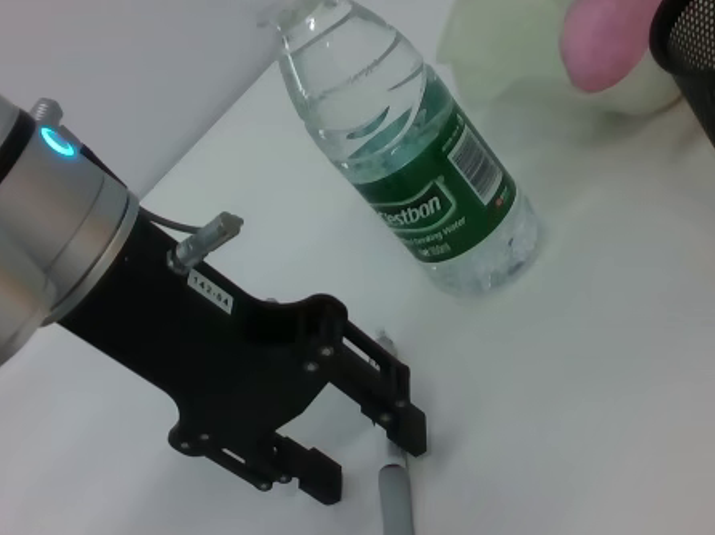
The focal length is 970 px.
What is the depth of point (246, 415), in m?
0.36
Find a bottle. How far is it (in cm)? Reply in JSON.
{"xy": [375, 106], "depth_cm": 39.7}
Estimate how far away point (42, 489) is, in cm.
59.7
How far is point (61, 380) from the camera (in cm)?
69.6
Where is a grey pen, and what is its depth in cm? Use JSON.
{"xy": [396, 489], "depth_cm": 39.5}
